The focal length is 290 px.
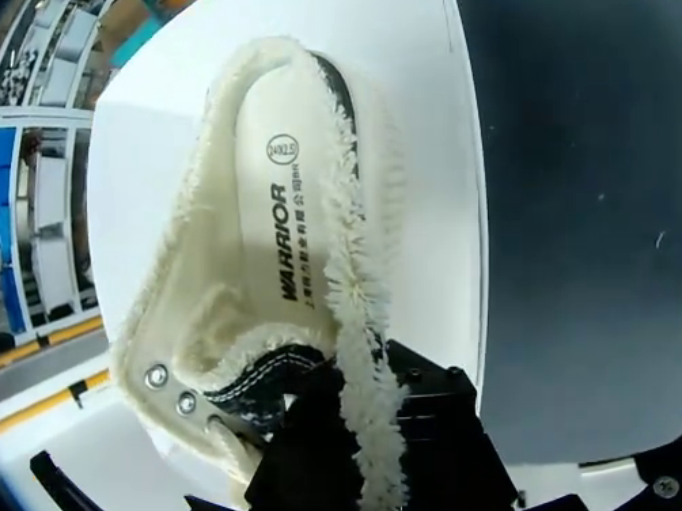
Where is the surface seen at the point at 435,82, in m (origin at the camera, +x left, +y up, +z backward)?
(-0.070, 0.134, -0.184)

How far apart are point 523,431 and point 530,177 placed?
0.779 feet

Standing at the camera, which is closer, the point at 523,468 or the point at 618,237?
the point at 618,237

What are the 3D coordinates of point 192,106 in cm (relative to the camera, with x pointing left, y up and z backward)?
(17.8, 16.6, -26.7)

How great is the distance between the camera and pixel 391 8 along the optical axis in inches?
7.18

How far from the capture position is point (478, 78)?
6.76 inches

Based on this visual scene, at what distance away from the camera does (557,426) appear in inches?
7.24

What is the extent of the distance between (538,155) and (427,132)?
0.287 ft

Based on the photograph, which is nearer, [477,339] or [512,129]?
[512,129]

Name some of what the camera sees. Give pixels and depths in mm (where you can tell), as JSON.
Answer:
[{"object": "white box", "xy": [439, 110], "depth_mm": 188}, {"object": "shoe", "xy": [273, 248]}]

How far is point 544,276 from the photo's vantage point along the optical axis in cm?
17.8

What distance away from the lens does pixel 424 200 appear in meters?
0.20

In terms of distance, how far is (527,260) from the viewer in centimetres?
18.2

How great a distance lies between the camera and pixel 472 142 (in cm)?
18.4

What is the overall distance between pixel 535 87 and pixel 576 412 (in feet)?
0.97

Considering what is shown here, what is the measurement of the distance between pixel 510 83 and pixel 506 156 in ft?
0.20

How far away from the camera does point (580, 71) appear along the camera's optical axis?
0.434ft
